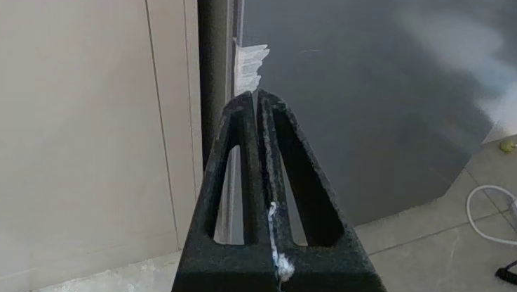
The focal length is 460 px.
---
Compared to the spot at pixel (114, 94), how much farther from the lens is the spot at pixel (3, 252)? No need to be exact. 19 cm
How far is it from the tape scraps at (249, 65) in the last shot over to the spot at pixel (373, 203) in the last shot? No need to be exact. 63 cm
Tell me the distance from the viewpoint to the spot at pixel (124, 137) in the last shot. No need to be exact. 73 cm
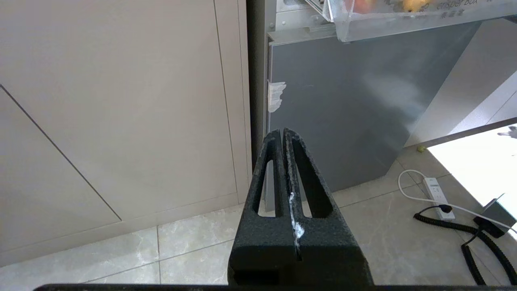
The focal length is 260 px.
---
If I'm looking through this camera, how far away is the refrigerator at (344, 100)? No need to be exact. 75 cm
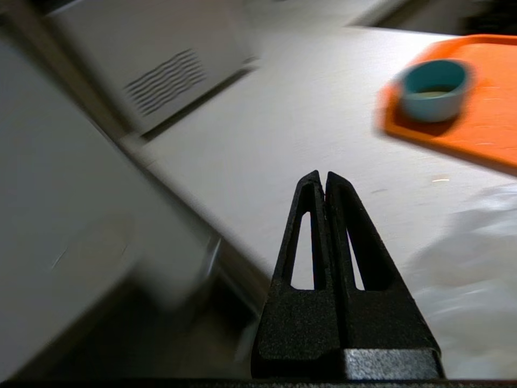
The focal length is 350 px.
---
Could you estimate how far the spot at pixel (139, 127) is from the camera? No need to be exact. 76 cm
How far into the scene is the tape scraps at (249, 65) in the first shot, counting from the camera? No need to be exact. 60 cm
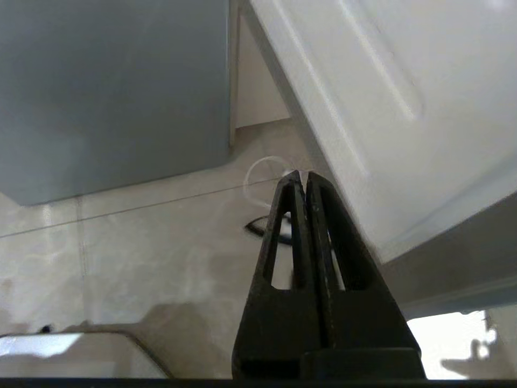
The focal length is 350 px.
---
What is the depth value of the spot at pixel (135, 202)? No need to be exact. 108 cm
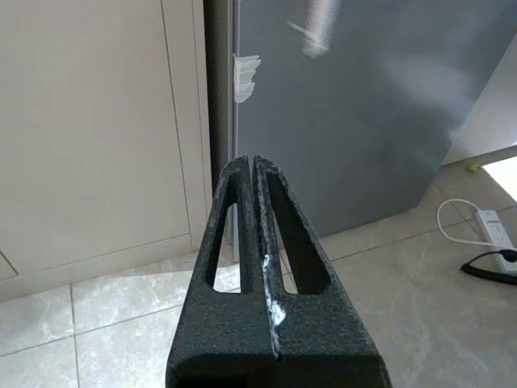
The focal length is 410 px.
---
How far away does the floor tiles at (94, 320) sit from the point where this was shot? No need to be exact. 105 cm
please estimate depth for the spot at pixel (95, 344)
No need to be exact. 102 cm
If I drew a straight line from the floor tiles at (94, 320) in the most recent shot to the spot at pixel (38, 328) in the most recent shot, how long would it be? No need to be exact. 15 cm
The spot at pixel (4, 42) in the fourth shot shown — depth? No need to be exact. 56 cm
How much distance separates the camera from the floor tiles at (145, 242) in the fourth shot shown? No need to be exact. 103 cm
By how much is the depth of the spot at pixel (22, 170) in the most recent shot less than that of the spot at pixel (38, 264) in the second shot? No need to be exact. 25 cm
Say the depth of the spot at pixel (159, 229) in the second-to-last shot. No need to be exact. 105 cm
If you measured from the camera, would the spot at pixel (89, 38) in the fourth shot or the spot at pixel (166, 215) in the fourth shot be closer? the spot at pixel (89, 38) in the fourth shot
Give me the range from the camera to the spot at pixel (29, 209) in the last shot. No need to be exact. 83 cm
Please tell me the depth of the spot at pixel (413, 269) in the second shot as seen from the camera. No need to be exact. 98 cm
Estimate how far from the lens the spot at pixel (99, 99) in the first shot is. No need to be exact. 65 cm
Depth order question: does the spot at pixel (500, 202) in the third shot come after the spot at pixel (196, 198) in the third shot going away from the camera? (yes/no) no
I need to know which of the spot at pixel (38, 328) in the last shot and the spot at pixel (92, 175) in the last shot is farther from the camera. the spot at pixel (38, 328) in the last shot
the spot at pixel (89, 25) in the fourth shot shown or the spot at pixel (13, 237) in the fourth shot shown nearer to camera the spot at pixel (89, 25) in the fourth shot shown
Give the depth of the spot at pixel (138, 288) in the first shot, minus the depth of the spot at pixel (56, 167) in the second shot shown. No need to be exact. 36 cm
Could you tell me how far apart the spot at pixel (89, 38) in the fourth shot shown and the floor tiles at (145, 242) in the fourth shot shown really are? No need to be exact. 60 cm
